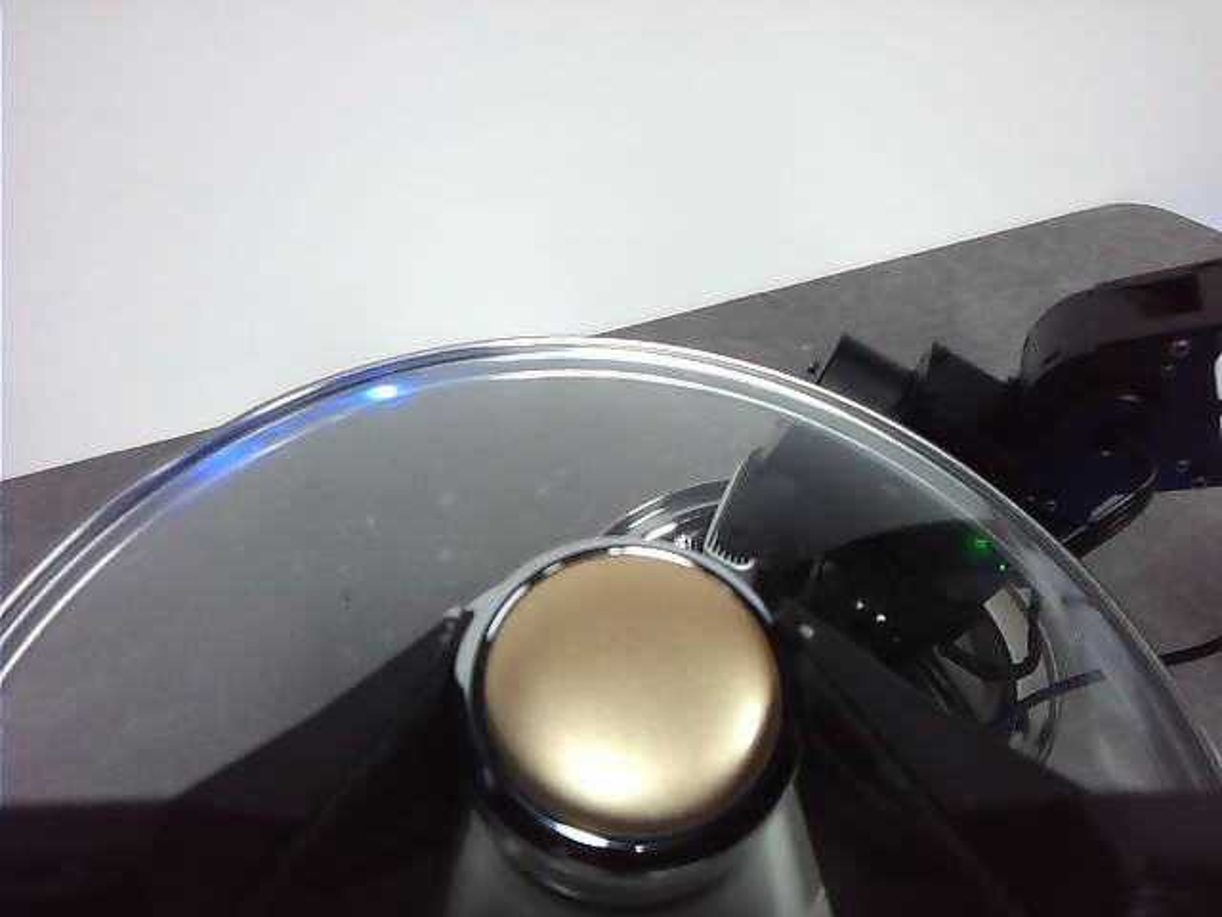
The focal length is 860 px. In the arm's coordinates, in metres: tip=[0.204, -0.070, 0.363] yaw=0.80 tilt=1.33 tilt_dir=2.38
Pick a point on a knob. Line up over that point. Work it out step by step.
Knob: at (629, 694)
Spot straight below the gripper: (625, 635)
Offset right in the image ≈ 0.001 m
Offset up in the image ≈ -0.025 m
Image right, in the arm's axes = (cos(yaw), sin(yaw)) = (cos(0.80), sin(0.80)) = (0.697, 0.717)
Image up, in the arm's axes = (-sin(yaw), cos(yaw)) = (-0.717, 0.697)
Move = offset right × image right + offset up × image up = 0.001 × (0.697, 0.717) + (-0.025) × (-0.717, 0.697) = (0.019, -0.017) m
New position = tip + move = (0.204, -0.070) + (0.019, -0.017) = (0.223, -0.087) m
Length of the move = √(0.019² + (-0.017)²) = 0.025 m
Lined up before the move (within 0.02 m)? 0.025 ≥ 0.02, so no
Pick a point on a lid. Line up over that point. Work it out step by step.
Lid: at (346, 518)
Spot straight below the gripper: (625, 635)
Offset right in the image ≈ -0.064 m
Offset up in the image ≈ 0.057 m
Image right, in the arm's axes = (cos(yaw), sin(yaw)) = (cos(0.80), sin(0.80)) = (0.697, 0.717)
Image up, in the arm's axes = (-sin(yaw), cos(yaw)) = (-0.717, 0.697)
Move = offset right × image right + offset up × image up = -0.064 × (0.697, 0.717) + 0.057 × (-0.717, 0.697) = (-0.085, -0.006) m
New position = tip + move = (0.204, -0.070) + (-0.085, -0.006) = (0.119, -0.076) m
Length of the move = √((-0.085)² + (-0.006)²) = 0.085 m
Lined up before the move (within 0.02 m)? 0.085 ≥ 0.02, so no
